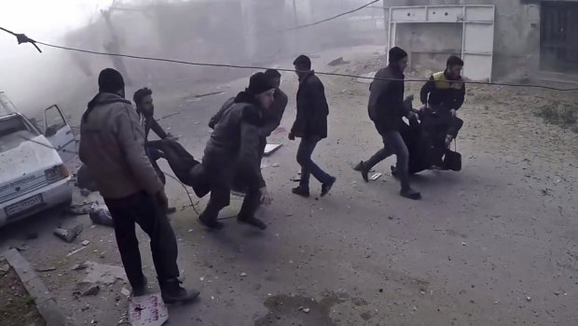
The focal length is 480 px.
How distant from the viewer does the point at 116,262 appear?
4961mm

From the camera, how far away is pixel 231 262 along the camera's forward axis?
15.8ft

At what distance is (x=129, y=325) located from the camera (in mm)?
3920

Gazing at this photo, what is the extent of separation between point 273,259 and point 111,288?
1537 millimetres

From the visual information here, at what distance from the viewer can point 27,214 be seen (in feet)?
18.9

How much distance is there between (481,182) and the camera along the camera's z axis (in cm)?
643

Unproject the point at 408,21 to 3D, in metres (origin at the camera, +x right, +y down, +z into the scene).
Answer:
(3.36, -3.95, 13.59)

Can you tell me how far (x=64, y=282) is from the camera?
183 inches

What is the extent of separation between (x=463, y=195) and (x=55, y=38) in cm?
1751

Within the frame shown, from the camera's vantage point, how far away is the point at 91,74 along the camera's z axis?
18.2 m

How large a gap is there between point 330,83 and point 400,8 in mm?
2917

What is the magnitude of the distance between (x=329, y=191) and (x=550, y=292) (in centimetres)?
296

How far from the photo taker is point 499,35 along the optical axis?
39.9 feet

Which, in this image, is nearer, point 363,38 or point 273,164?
point 273,164

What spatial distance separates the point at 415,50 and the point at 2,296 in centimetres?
1205

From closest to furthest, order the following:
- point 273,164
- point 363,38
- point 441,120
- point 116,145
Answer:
point 116,145 → point 441,120 → point 273,164 → point 363,38

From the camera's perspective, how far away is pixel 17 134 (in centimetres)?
659

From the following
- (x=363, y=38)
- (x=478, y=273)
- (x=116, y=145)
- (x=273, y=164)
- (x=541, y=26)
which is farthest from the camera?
(x=363, y=38)

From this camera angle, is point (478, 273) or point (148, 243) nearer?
point (478, 273)

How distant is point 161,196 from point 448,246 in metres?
2.92

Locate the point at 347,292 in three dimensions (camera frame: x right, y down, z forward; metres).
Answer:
(0.51, 1.14, 4.26)

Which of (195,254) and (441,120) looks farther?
(441,120)

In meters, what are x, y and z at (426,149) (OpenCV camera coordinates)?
(1.80, -0.17, 6.33)
